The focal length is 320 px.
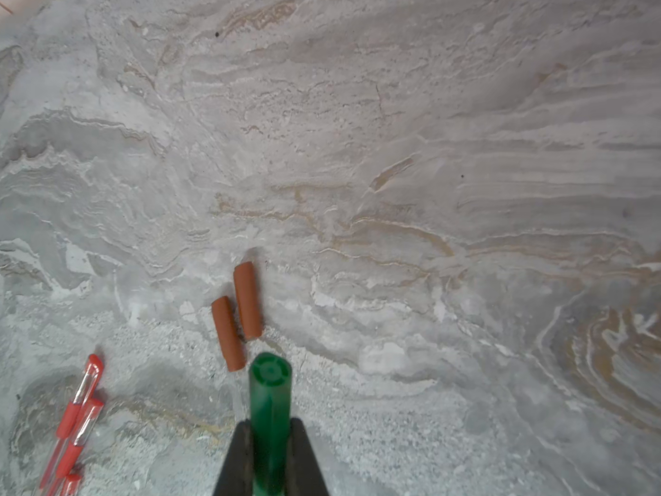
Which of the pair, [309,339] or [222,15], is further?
[222,15]

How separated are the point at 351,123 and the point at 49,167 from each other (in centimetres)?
24.8

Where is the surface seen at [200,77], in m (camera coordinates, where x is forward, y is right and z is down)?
(0.207, -0.090, -0.110)

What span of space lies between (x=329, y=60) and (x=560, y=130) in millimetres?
119

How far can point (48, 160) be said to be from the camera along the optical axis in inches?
8.95

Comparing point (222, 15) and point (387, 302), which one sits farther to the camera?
point (222, 15)

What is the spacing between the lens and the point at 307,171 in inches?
7.49

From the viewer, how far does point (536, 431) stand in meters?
0.165

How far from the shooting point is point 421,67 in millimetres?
184

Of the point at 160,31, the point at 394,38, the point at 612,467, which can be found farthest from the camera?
the point at 160,31

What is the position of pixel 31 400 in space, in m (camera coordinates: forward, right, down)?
(0.216, -0.247, 0.119)

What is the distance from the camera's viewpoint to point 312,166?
19.0 centimetres

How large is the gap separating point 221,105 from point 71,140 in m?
0.138

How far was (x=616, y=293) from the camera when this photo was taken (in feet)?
0.541

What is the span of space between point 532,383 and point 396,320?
2.49 inches

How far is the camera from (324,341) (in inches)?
7.17

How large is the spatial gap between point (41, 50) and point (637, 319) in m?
0.430

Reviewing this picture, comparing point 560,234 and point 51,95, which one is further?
point 51,95

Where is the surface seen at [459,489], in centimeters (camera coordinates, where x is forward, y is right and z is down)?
(16.8, 6.1, 11.1)

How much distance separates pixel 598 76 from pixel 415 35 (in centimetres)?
8.3

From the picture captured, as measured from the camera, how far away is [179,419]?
19.3 centimetres

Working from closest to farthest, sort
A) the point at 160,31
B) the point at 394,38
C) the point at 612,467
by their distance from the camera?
the point at 612,467, the point at 394,38, the point at 160,31

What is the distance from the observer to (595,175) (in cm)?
16.9
